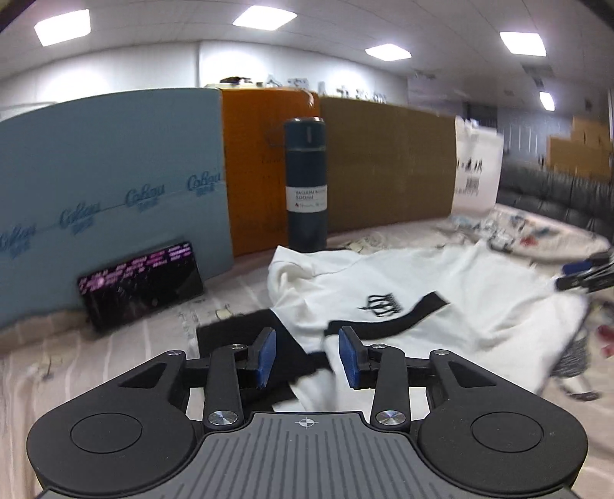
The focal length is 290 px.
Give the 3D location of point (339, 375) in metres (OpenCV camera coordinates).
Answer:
(0.023, 0.085, 0.207)

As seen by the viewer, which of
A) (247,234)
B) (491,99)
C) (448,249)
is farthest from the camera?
(491,99)

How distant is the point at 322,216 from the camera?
45.5 cm

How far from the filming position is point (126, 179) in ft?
0.901

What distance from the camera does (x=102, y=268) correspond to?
0.273 metres

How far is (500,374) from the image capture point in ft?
0.598

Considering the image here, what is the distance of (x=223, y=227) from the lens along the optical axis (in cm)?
40.5

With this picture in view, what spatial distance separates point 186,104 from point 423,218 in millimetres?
600

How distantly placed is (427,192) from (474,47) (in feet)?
13.869

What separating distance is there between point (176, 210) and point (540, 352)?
441 millimetres

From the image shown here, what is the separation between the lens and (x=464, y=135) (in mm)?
686

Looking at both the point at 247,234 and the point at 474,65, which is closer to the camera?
the point at 247,234

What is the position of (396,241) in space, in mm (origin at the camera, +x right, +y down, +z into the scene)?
(158, -41, 501)

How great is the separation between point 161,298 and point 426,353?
299mm

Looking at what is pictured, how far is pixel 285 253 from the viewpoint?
33.2 centimetres

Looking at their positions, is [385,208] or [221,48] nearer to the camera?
[385,208]

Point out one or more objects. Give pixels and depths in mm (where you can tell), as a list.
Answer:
- dark vacuum bottle [306, 184]: 418 mm
- white T-shirt [441, 291]
- blue board [107, 184]: 258 mm
- lit phone [140, 284]: 300 mm

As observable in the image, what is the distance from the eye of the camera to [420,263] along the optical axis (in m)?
0.368
